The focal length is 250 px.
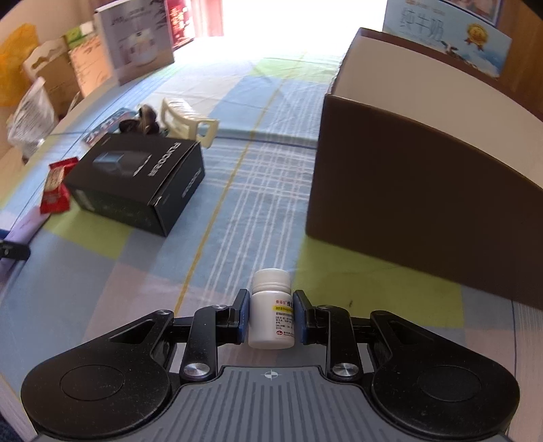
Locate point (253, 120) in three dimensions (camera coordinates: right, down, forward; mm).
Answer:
(-20, -138, 282)

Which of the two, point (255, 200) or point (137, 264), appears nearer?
point (137, 264)

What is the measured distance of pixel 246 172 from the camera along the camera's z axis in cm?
23.6

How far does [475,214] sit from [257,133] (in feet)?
0.752

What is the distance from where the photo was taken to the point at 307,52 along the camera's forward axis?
0.429 m

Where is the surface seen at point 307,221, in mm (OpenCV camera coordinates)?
(27, -10, 181)

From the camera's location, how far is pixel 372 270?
179 mm

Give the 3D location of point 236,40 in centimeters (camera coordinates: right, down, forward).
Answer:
(-8.5, -48.1, 48.8)

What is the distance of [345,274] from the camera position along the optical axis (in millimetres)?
178

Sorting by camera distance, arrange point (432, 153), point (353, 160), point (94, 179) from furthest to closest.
point (94, 179) → point (353, 160) → point (432, 153)

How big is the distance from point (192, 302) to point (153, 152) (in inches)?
5.03

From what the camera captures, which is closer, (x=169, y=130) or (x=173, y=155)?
(x=173, y=155)

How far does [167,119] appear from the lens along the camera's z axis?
237 millimetres

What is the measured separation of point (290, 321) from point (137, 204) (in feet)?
0.439

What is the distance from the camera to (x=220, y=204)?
8.45 inches

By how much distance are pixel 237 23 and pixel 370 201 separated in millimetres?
1520

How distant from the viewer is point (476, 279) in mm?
153

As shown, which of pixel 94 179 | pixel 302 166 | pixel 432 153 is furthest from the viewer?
pixel 302 166

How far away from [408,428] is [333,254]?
0.155 meters

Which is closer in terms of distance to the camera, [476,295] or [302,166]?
[476,295]

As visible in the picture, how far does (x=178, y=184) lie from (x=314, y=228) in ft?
0.363

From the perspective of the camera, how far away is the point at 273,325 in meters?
0.114

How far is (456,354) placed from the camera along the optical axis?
0.053 m
